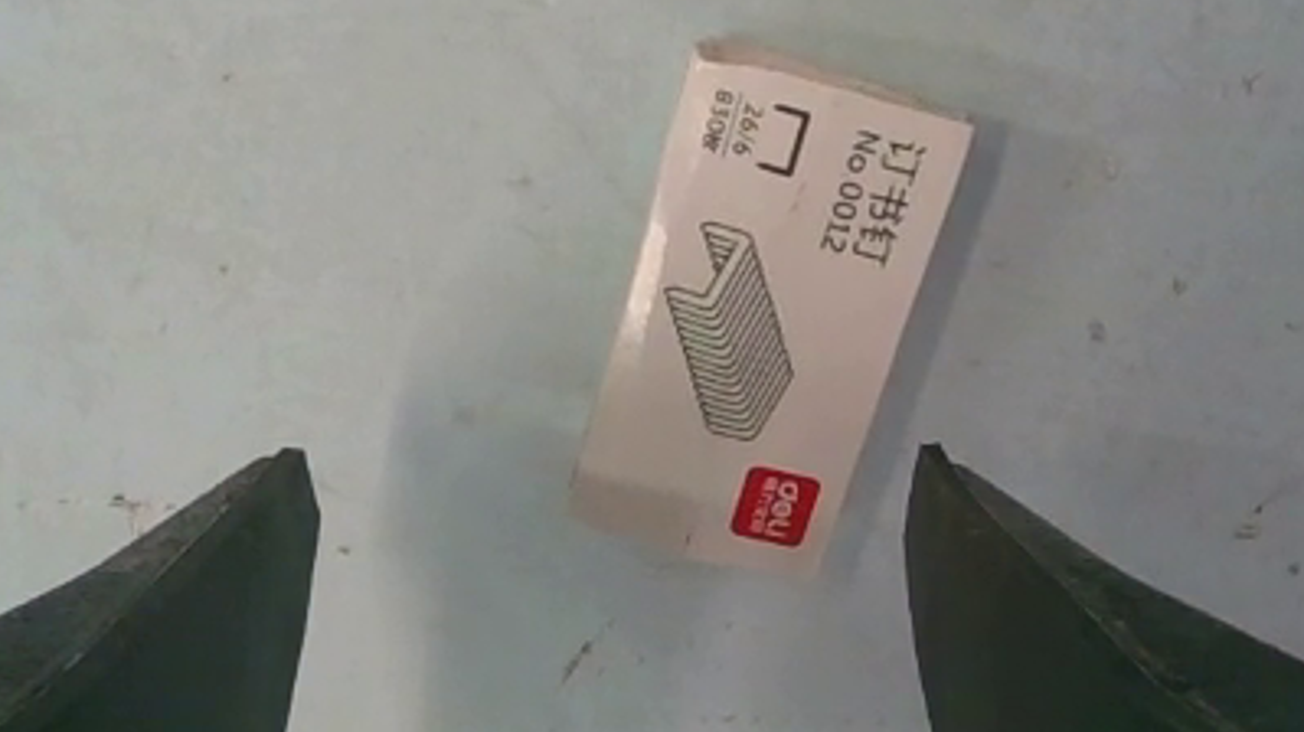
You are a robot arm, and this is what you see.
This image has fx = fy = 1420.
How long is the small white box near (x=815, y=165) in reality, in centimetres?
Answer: 5 centimetres.
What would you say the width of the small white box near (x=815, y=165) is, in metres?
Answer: 0.03 metres.
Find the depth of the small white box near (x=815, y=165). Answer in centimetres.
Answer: 15 centimetres.
